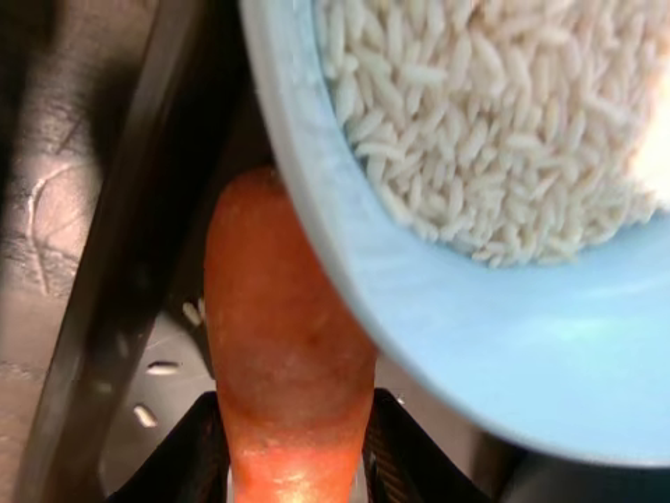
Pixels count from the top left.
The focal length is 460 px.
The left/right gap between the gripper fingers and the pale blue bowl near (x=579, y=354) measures 1.7in to the right.
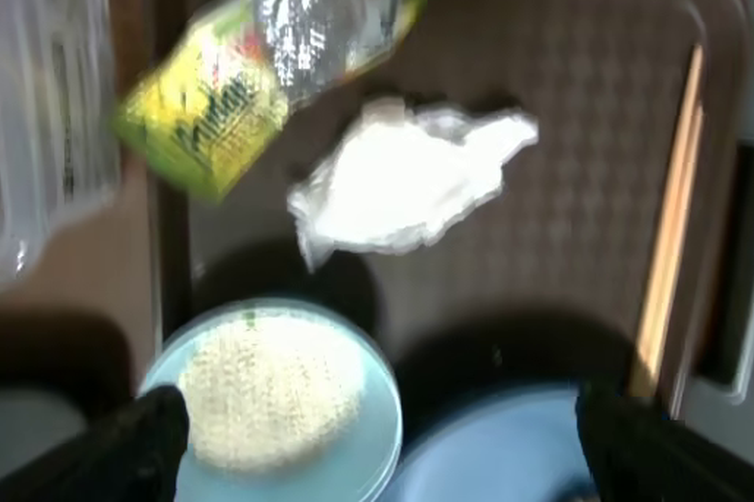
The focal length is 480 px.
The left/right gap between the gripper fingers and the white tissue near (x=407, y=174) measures 0.5in to the right.
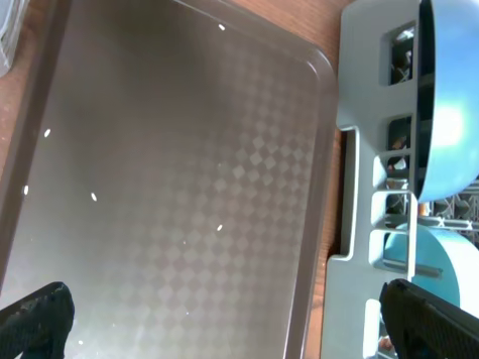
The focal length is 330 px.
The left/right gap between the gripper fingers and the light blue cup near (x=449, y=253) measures 8.0in to the right.
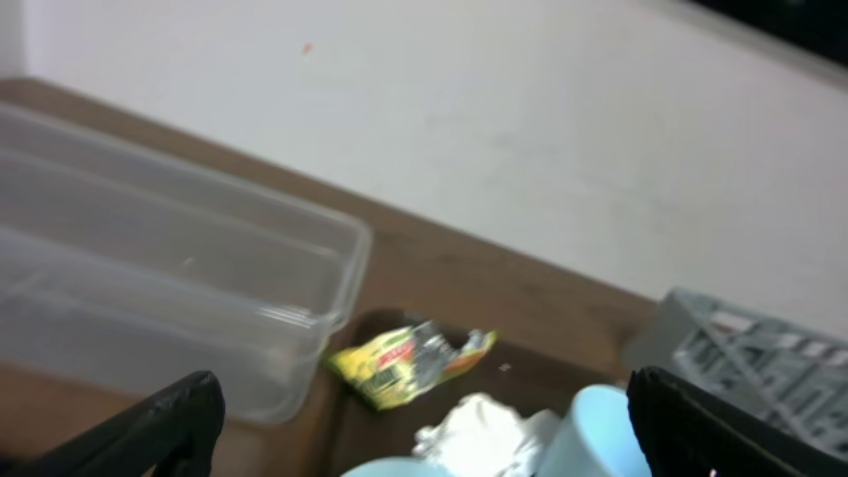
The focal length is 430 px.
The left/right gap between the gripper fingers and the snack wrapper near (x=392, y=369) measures 1.0in to the left.
